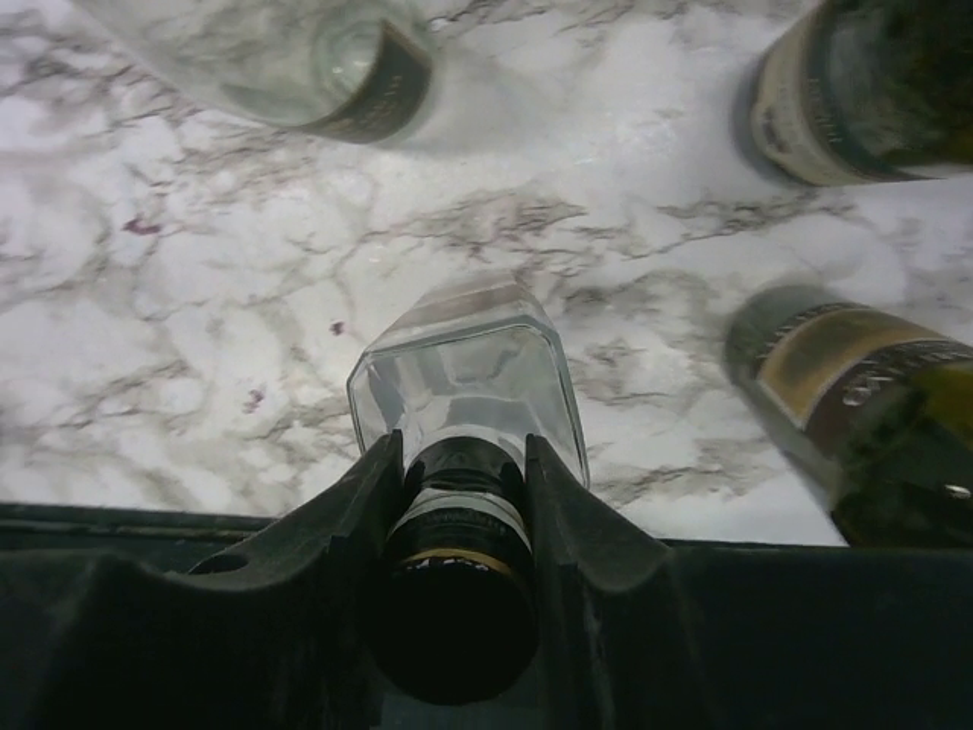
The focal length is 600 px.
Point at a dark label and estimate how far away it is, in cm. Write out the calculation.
Pixel: (389, 98)
Edge pixels: (342, 138), (417, 46)
Size in pixels = √((417 − 342)² + (138 − 46)²) = 119 px
Real size ≈ 5.5 cm
Distance from the camera = focal length × real size / size in pixels = 600 × 5.5 / 119 = 27.7 cm
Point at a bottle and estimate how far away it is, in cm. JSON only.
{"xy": [859, 391], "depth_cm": 19.1}
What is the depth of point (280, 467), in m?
0.42
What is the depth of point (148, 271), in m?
0.40
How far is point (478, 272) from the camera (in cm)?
36.0
